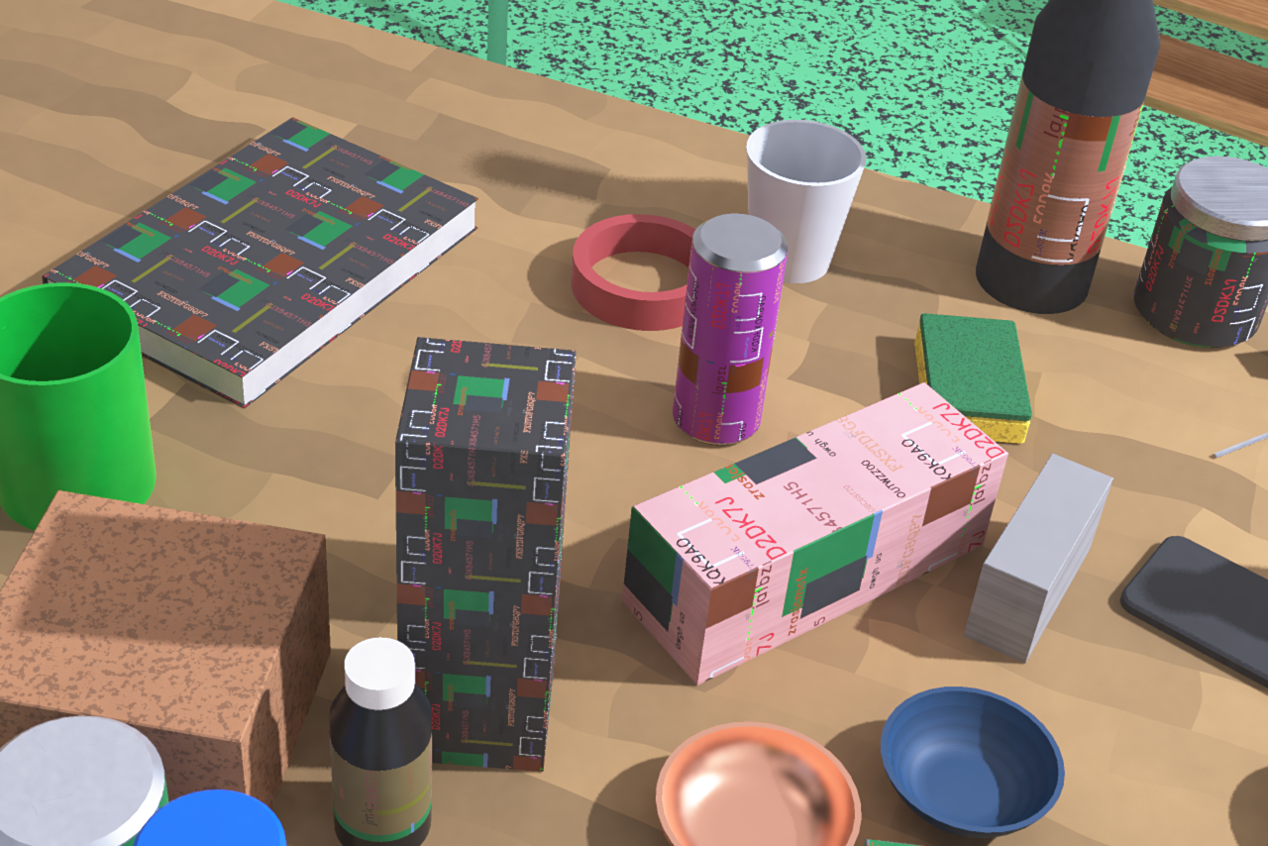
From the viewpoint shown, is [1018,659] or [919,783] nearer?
[919,783]

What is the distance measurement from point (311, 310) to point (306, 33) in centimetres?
37.7

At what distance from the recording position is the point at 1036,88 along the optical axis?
3.742ft

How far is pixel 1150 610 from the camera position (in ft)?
3.339

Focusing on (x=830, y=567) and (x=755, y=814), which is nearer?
(x=755, y=814)

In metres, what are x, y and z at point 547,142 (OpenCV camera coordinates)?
(-0.062, -0.200, 1.340)

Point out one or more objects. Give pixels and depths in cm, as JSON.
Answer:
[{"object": "box", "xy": [482, 542], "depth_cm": 81.3}]

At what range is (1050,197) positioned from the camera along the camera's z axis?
46.12 inches

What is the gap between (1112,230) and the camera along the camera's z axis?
8.372 ft

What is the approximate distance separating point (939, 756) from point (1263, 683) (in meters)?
0.190

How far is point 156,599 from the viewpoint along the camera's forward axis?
865 millimetres

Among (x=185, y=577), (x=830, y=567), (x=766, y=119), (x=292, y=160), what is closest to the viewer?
(x=185, y=577)

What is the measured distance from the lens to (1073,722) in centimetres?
96.4

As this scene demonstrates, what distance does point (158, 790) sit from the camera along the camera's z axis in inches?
29.87

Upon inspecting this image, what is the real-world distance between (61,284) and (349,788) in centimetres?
34.0

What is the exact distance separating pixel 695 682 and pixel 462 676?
0.146 m

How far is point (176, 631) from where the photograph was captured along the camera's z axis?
0.852 m

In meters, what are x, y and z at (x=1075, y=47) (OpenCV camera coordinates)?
(0.261, -0.222, 1.109)
